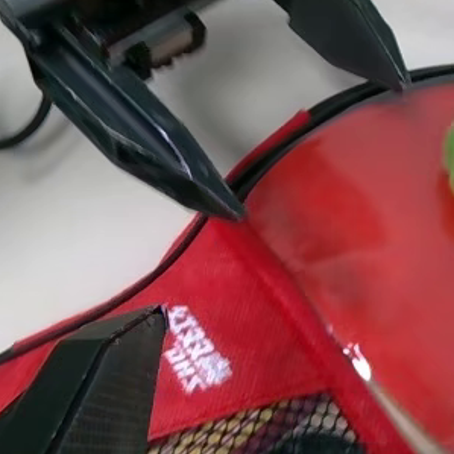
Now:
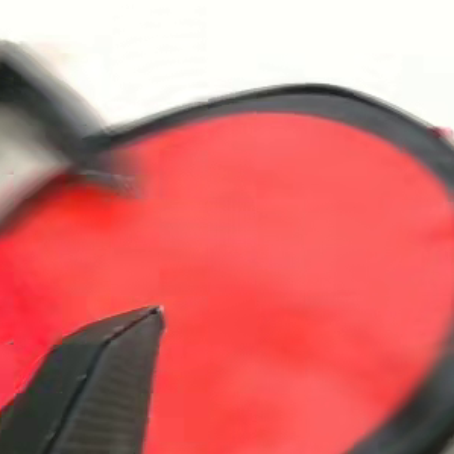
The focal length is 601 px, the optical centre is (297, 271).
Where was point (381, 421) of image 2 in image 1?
out of view
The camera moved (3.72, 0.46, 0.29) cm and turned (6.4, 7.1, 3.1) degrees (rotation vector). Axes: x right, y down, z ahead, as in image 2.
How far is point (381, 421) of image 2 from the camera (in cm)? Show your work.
Match in image 1: out of view, so can't triangulate
Depth by eye ≈ 16.6 cm
